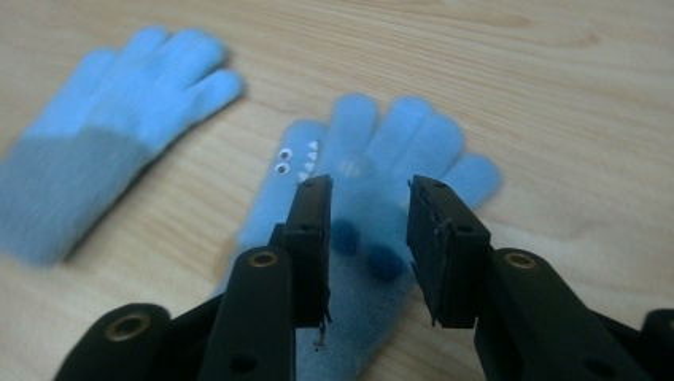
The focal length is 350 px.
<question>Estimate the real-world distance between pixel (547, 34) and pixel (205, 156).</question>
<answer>about 7.0 inches</answer>
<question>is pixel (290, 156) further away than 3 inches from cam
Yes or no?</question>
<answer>yes</answer>
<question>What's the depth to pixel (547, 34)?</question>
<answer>about 6.7 inches</answer>
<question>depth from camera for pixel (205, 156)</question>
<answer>about 6.2 inches</answer>
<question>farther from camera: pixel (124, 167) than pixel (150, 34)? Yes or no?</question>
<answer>no</answer>
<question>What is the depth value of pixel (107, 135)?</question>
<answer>about 5.8 inches</answer>
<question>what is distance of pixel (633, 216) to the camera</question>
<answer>about 5.2 inches</answer>
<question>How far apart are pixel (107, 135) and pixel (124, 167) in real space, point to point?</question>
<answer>about 0.7 inches</answer>
